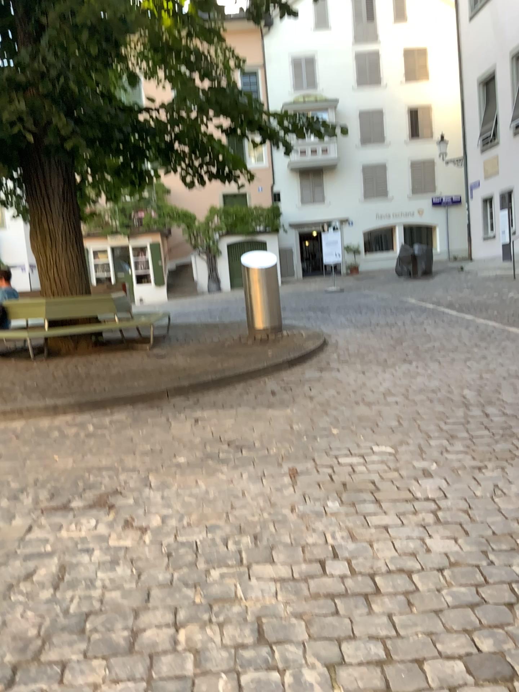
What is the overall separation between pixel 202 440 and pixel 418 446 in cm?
137

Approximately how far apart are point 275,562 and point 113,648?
2.37 feet

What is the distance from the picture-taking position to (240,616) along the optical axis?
203cm

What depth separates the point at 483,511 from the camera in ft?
8.89

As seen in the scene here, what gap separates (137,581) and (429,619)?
1.09 m

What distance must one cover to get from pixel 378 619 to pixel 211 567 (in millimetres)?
691

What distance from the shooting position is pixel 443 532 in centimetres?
252

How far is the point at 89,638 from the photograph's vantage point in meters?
1.93

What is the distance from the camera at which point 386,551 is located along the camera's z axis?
7.83ft

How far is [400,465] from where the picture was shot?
3260mm

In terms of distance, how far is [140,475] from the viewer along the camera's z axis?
3.23m

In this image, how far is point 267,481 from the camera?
122 inches

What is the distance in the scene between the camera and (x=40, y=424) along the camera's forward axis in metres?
4.20

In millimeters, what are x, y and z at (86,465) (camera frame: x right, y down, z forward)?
(-1017, 749, 3410)

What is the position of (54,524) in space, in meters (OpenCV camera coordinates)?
(-0.96, 0.88, 2.71)

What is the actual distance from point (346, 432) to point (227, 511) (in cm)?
128

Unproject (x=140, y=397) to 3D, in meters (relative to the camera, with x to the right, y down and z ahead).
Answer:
(-0.97, 0.48, 4.73)
